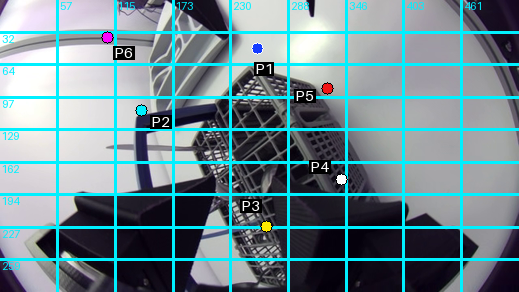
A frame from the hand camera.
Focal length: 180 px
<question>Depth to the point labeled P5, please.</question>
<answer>Around 22.5 centimetres</answer>
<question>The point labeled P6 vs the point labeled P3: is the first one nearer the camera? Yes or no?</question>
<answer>No</answer>
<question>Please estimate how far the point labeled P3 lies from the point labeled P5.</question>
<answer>Around 18.3 centimetres</answer>
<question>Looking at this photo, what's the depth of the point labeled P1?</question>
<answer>Around 29.8 centimetres</answer>
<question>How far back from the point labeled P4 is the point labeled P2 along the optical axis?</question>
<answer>Around 61.4 centimetres</answer>
